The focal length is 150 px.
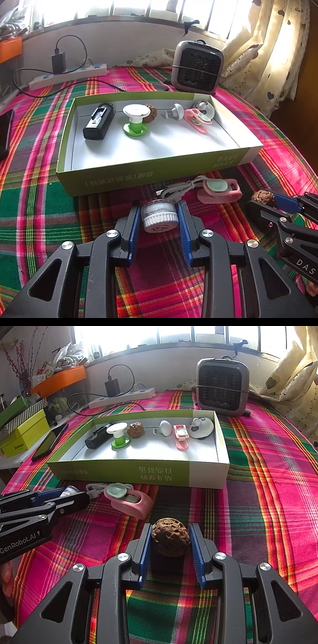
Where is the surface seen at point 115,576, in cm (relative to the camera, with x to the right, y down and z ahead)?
(-2.2, 4.5, 6.2)

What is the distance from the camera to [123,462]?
5.86 inches

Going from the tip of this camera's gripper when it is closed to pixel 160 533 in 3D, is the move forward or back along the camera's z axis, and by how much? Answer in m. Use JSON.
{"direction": "back", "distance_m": 0.027}

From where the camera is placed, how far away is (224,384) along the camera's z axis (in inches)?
9.35

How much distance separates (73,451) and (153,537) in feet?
0.720

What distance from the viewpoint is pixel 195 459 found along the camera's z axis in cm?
18.9

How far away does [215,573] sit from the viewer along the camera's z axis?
0.214ft

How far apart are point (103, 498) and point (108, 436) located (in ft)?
0.461

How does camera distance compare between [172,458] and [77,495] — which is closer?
[77,495]

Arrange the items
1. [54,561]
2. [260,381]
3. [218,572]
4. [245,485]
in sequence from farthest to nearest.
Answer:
1. [260,381]
2. [245,485]
3. [54,561]
4. [218,572]

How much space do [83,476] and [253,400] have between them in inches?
22.44

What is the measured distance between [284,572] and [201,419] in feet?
0.767

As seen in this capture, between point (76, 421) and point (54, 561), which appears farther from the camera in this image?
point (76, 421)

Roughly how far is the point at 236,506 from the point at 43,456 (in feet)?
1.325

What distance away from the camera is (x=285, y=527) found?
0.349 ft

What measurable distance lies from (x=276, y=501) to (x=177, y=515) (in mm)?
114

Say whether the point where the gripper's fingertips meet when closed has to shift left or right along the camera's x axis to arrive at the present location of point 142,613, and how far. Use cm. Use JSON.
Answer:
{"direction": "left", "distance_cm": 2.5}

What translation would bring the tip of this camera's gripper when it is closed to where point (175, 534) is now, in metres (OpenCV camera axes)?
(0.001, -0.008, -0.030)

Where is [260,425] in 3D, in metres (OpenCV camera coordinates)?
(0.217, -0.133, 0.255)

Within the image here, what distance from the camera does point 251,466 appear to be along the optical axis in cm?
17.0

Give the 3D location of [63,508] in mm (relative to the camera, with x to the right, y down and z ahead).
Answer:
(-90, 21, 119)

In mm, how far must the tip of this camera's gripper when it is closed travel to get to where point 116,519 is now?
55

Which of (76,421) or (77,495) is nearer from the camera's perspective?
(77,495)

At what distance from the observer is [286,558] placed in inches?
3.40

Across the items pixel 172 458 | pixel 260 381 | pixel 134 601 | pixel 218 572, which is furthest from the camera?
pixel 260 381

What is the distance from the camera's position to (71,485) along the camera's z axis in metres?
0.192

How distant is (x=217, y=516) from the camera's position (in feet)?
0.433
